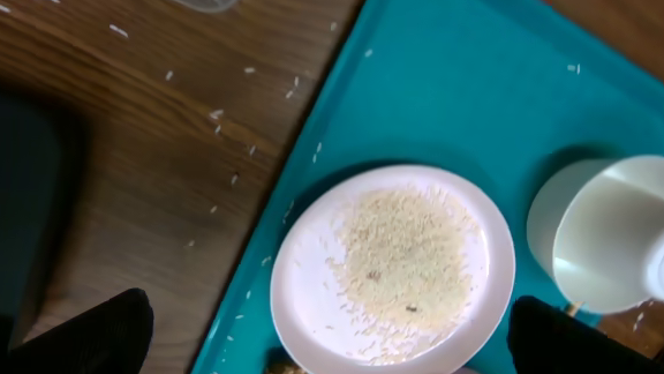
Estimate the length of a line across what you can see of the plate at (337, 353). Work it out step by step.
Physical size ≈ 18.4 cm
Edges: (272, 274), (513, 274)
Apparent size = 513 - 272 = 241 px
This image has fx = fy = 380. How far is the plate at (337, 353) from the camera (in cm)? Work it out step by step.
Depth = focal length × physical size / apparent size = 380 × 18.4 / 241 = 29.0 cm
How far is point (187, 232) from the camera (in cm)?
26.4
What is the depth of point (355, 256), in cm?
27.6
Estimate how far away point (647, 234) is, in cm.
22.5
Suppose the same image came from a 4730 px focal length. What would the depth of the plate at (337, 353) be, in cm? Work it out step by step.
Depth = focal length × physical size / apparent size = 4730 × 18.4 / 241 = 361.1 cm
